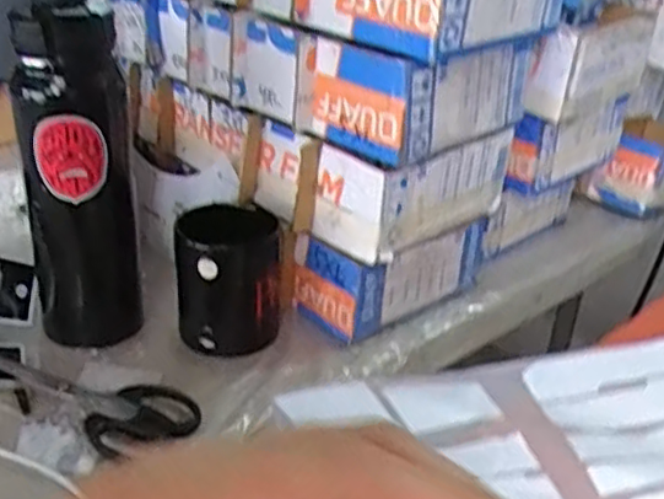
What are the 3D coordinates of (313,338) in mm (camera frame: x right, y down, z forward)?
(-16, 75, 657)

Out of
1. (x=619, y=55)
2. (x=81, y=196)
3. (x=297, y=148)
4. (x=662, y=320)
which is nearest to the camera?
(x=662, y=320)

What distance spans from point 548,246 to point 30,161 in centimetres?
52.4

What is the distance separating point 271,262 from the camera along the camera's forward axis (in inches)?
23.84

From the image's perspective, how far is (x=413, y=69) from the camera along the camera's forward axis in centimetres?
52.0

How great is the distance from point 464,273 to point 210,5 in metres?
0.325

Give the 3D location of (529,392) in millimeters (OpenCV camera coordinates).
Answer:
(95, 68, 372)

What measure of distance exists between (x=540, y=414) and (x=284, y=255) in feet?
1.087

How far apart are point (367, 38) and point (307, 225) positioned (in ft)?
0.535

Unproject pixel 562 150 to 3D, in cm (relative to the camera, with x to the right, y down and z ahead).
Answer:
(21.8, -9.4, 73.3)

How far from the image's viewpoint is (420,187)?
1.923ft

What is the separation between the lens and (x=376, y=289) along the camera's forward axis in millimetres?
621

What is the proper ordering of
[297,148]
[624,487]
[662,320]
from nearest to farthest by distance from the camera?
[624,487] → [662,320] → [297,148]

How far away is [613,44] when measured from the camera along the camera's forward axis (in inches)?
26.61

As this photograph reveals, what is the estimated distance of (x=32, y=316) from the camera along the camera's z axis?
2.074 feet

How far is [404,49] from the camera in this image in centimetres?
52.1

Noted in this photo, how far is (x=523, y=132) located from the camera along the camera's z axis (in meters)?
0.686

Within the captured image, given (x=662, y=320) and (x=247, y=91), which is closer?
(x=662, y=320)

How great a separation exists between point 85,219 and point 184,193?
6.51 inches

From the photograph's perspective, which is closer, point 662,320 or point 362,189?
point 662,320

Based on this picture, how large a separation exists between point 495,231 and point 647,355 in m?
0.376

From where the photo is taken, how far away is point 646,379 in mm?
388

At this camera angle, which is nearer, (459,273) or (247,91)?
(247,91)
